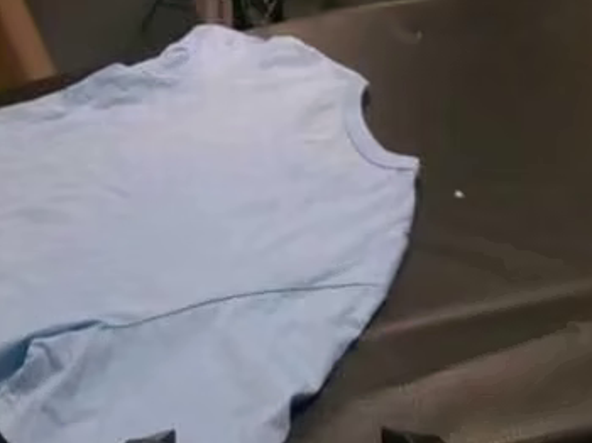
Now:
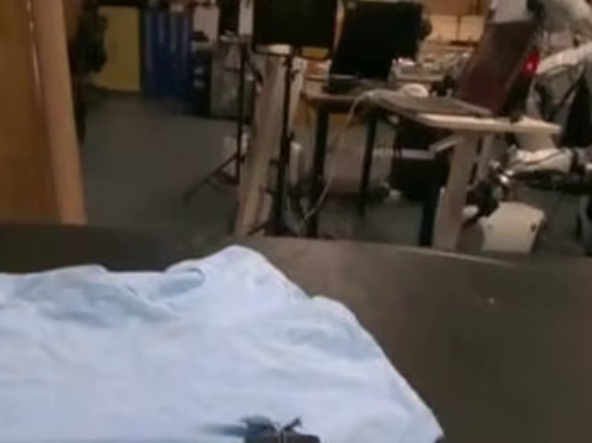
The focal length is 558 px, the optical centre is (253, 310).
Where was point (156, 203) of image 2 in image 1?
[116, 42]
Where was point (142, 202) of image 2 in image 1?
[102, 44]
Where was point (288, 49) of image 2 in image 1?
out of view
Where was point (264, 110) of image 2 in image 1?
out of view
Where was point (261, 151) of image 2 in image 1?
out of view
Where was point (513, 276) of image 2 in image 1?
[440, 8]
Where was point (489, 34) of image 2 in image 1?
out of view
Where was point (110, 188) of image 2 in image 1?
[65, 39]
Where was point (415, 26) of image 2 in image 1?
out of view
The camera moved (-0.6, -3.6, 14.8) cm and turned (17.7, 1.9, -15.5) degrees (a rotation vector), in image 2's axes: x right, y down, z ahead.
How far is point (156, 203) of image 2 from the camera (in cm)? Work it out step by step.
Same point in image 1: (116, 42)
Lens distortion: small
Without the rotation = (116, 42) rotated by (-17.7, -1.9, 15.5) degrees = (159, 203)
Shift in x = 159 − 156 = 3 px, too small to triangulate
Estimated depth ≈ 324.2 cm
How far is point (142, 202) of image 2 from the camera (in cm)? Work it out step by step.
Same point in image 1: (102, 44)
Lens distortion: small
Without the rotation = (102, 44) rotated by (-17.7, -1.9, 15.5) degrees = (146, 202)
Shift in x = 146 − 142 = 4 px, too small to triangulate
Estimated depth ≈ 326.0 cm
